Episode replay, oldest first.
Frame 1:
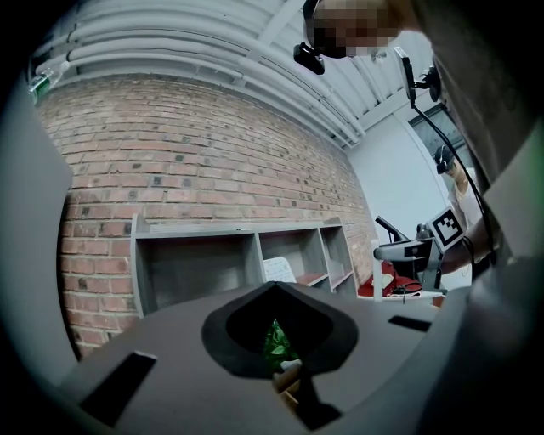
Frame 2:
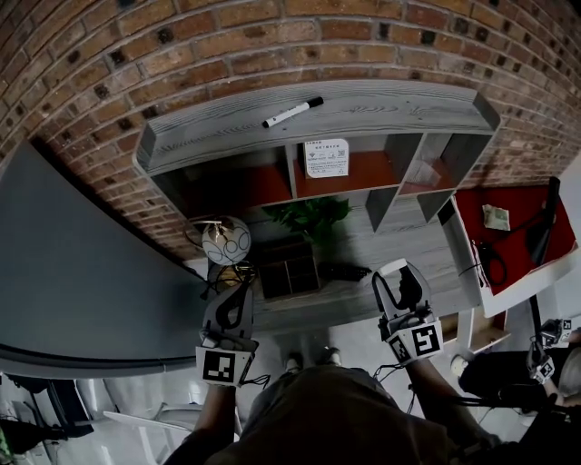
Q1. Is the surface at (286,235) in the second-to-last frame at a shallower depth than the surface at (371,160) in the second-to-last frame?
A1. yes

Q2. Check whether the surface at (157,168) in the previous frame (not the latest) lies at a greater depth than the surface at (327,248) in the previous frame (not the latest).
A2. no

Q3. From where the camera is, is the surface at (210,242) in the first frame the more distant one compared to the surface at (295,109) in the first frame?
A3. no

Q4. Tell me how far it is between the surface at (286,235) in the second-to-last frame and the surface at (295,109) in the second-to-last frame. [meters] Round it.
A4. Approximately 1.48 m.

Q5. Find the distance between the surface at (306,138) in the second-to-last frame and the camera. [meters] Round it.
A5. That's 1.17 m.

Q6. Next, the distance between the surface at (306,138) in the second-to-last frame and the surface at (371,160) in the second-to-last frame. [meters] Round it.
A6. About 1.37 m apart.

